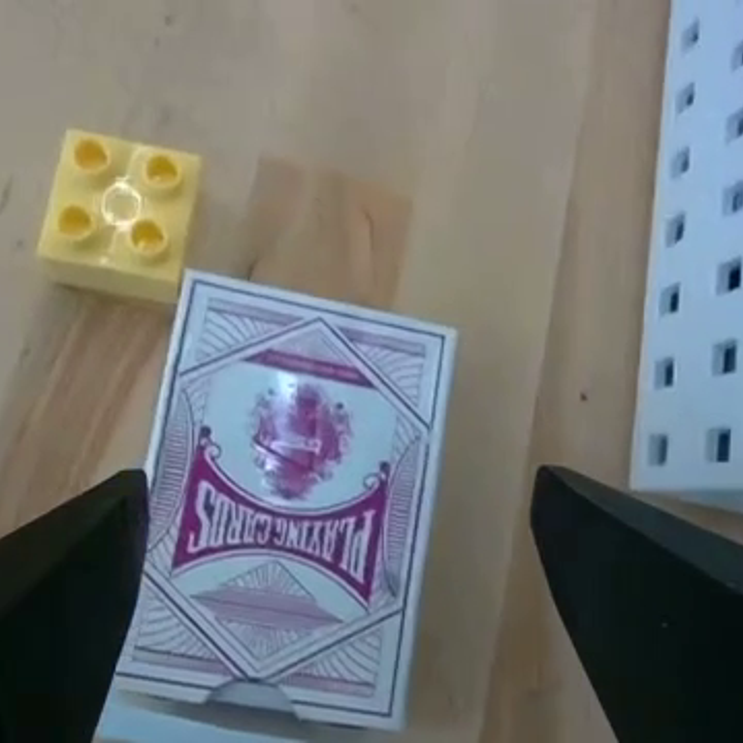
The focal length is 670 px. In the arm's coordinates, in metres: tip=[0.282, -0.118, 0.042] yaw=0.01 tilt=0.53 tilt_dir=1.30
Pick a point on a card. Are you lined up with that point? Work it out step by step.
Card: at (304, 486)
Spot straight below the gripper: (307, 492)
Offset right in the picture ~ 0.000 m
Offset up in the picture ~ 0.001 m
Picture right, in the arm's axes = (cos(yaw), sin(yaw)) = (cos(0.01), sin(0.01)) = (1.000, 0.010)
Picture up, in the arm's axes = (-sin(yaw), cos(yaw)) = (-0.010, 1.000)
Move = offset right * picture right + offset up * picture up = 0.000 * (1.000, 0.010) + 0.001 * (-0.010, 1.000) = (0.000, 0.001) m
Goal = tip + move = (0.282, -0.118) + (0.000, 0.001) = (0.282, -0.117) m
Length of the move = sqrt(0.000**2 + 0.001**2) = 0.001 m
Lined up (within 0.02 m)? 0.001 < 0.02, so yes
